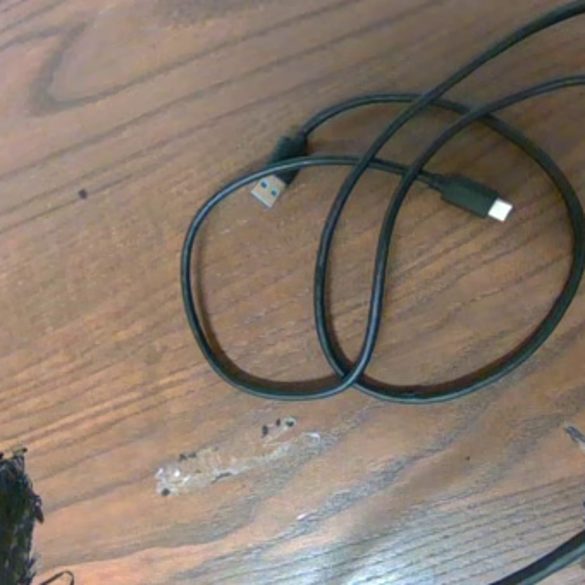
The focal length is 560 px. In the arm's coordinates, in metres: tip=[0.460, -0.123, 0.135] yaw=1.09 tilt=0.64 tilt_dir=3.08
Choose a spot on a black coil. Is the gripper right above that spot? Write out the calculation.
Black coil: at (381, 260)
Spot straight below the gripper: (401, 442)
Gap right in the image ≈ -0.006 m
Gap up in the image ≈ 0.075 m
Image right, in the arm's axes = (cos(yaw), sin(yaw)) = (cos(1.09), sin(1.09)) = (0.462, 0.887)
Image up, in the arm's axes = (-sin(yaw), cos(yaw)) = (-0.887, 0.462)
Move = gap right × image right + gap up × image up = -0.006 × (0.462, 0.887) + 0.075 × (-0.887, 0.462) = (-0.069, 0.029) m
New position = tip + move = (0.460, -0.123) + (-0.069, 0.029) = (0.391, -0.094) m
Length of the move = √((-0.069)² + 0.029²) = 0.075 m
Lined up (within 0.02 m)? 0.075 ≥ 0.02, so no
